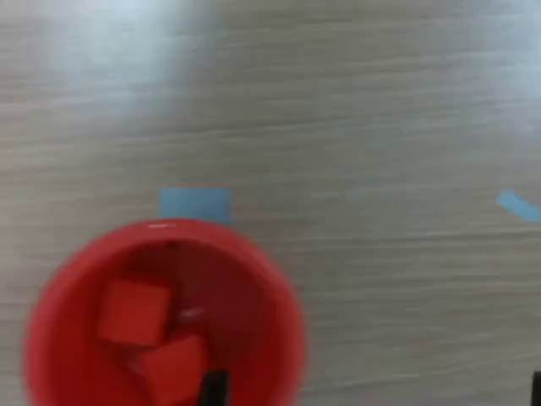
Q: What's the straight distance from the surface at column 167, row 260 over to the surface at column 365, row 188? In inches, please.
A: 4.0
Q: Work out how far the surface at column 365, row 188 is from the camera's viewpoint. In inches, please.
A: 9.9
Q: what's the real distance the surface at column 95, row 206 to the surface at column 347, row 187
In inches, please.
A: 4.8
Q: Say whether the surface at column 465, row 350 is located less than 5 inches from the camera that shot this. Write 1 for yes and 0 for no.
A: 0
Q: Tell me the distance from the camera to the surface at column 167, row 260. In inches, please.
A: 9.6
Q: How far from the camera would you say the surface at column 243, row 224 is? In inches, please.
A: 9.9
